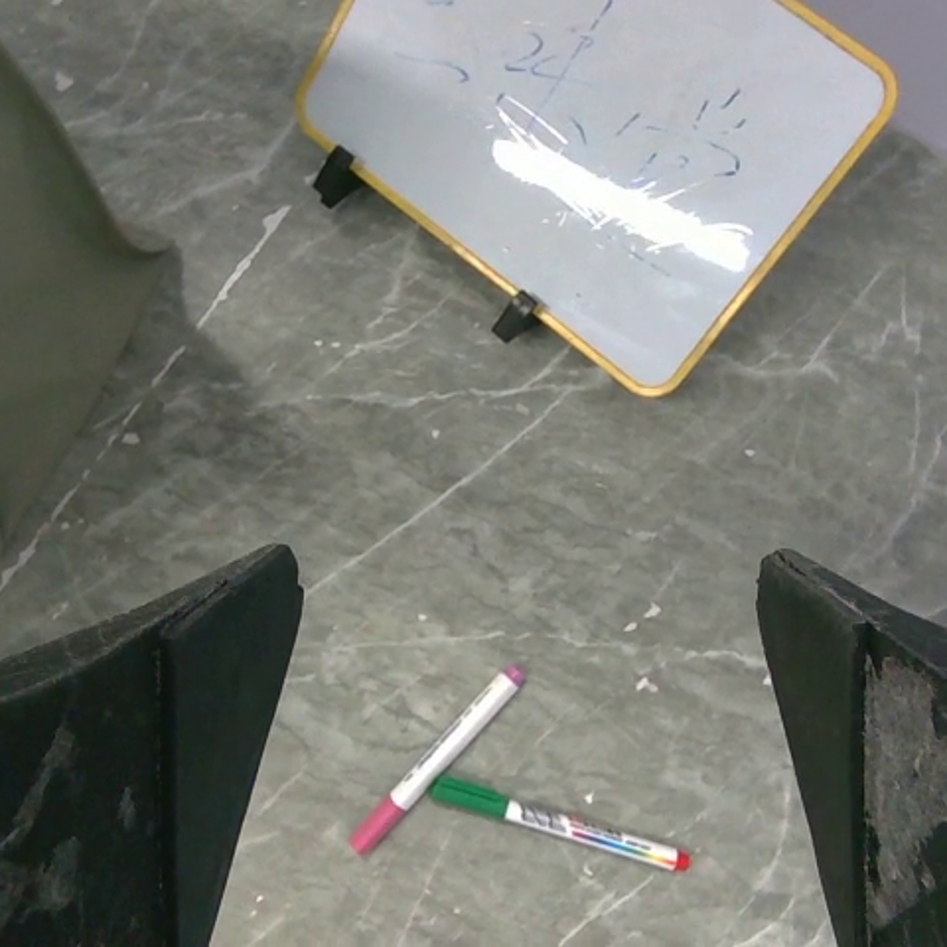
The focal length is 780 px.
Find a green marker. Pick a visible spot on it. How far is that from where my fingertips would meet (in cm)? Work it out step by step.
Where the fingertips would meet: pixel (541, 555), depth ≈ 14.9 cm
Green marker: pixel (448, 790), depth ≈ 40.5 cm
Ahead = object depth - fingertip depth = 40.5 - 14.9 = 25.6 cm
Right of the fingertips ≈ -5.4 cm
Down from the fingertips ≈ 15.2 cm
Distance = sqrt(ahead^2 + right^2 + down^2) = sqrt(25.6^2 + (-5.4)^2 + 15.2^2) = 30.3 cm
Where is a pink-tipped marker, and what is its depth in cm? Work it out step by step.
Position in the image: (509, 679)
Edges: (356, 848), (520, 669)
Size in pixels = sqrt((520 - 356)^2 + (848 - 669)^2) = 243 px
Real size ≈ 12.2 cm
Distance from the camera = focal length * real size / size in pixels = 780 * 12.2 / 243 = 39.2 cm
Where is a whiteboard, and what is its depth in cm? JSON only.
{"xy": [624, 158], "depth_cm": 43.3}
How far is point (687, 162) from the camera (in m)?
0.424
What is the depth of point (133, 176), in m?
0.498
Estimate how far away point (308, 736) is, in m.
0.416
